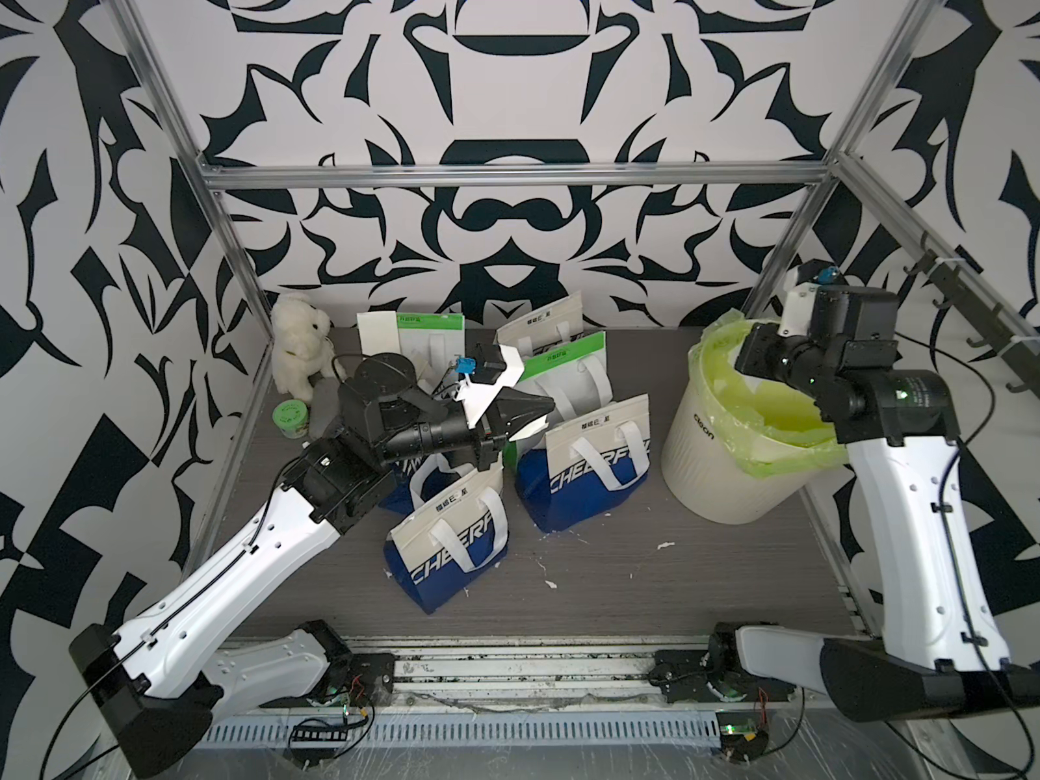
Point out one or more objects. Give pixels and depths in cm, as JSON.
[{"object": "green round lid jar", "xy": [291, 419], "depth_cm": 100.8}, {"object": "white plush bear toy", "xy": [303, 346], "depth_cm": 97.5}]
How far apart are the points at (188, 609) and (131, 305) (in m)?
0.600
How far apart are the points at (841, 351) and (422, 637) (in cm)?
71.3
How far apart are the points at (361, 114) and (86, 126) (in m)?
0.407
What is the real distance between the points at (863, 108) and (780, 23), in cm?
22.9
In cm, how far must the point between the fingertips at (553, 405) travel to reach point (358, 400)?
23.1
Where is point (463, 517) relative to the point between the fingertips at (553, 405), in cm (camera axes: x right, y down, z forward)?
-11.0, 16.6, 13.3
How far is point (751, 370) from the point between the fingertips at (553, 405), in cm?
25.5
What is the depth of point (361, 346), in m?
0.935
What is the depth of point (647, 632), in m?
0.799
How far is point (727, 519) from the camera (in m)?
0.924
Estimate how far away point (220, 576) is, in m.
0.416
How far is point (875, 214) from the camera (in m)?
0.828
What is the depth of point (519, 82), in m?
0.848
